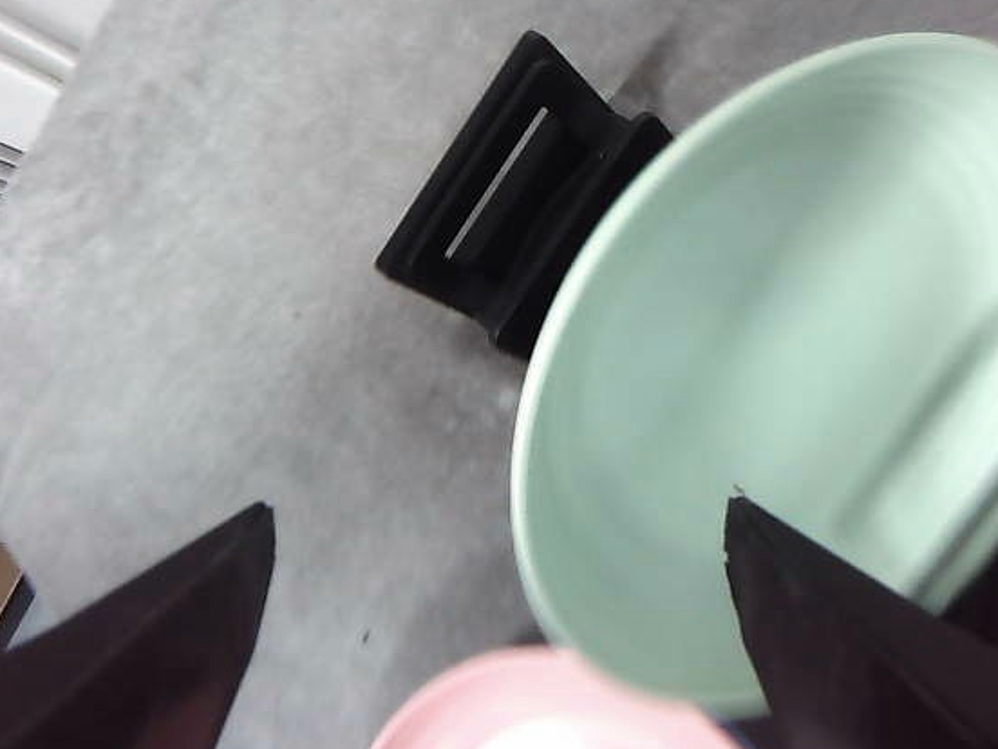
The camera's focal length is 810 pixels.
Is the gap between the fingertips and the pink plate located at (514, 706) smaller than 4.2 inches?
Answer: No
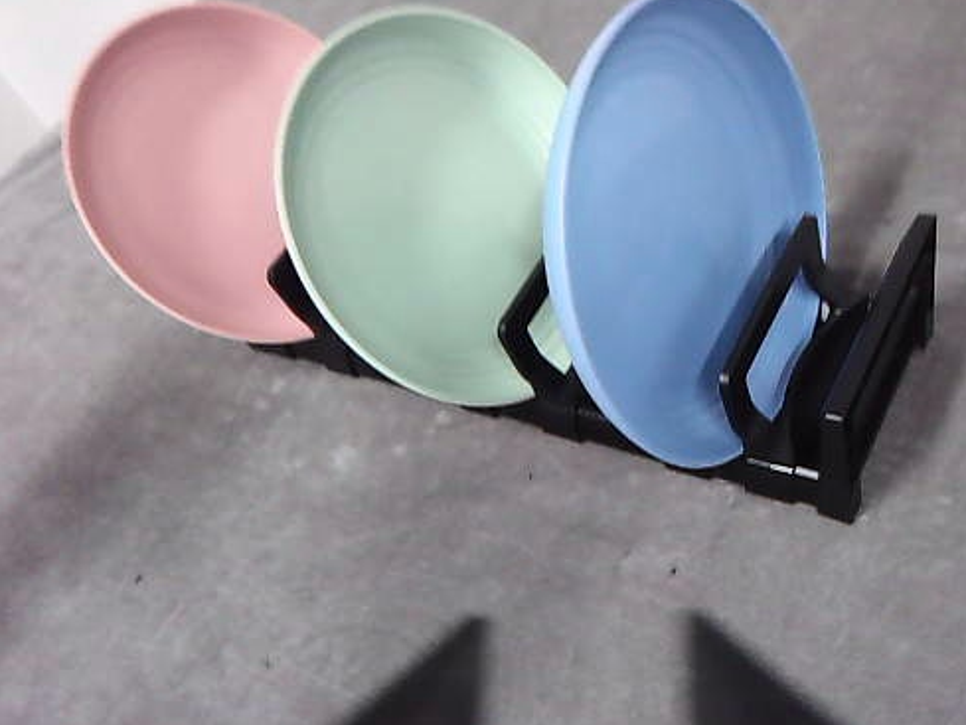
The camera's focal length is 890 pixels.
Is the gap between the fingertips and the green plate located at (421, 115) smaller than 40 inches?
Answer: Yes
